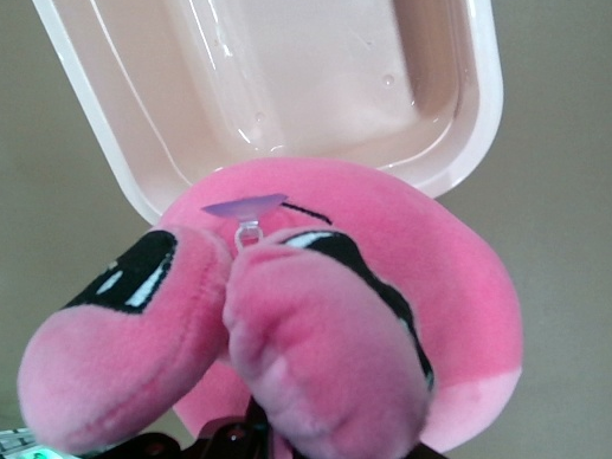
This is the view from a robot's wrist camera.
Prompt: Tell me: the spot at pixel (584, 5) or the spot at pixel (23, 260), which is nearer the camera?
Response: the spot at pixel (584, 5)

Prompt: distance from the spot at pixel (584, 5) to the spot at pixel (94, 121) in inches?
Response: about 13.9 inches

Prompt: Depth reading at the spot at pixel (156, 196) in inches?
Response: about 11.9 inches

Prompt: Let me know the depth of the spot at pixel (94, 121). Measure in inches.
Response: about 10.9 inches

Prompt: Tell me the distance from the camera to the spot at pixel (134, 372). Measure in inches.
Response: about 4.0 inches

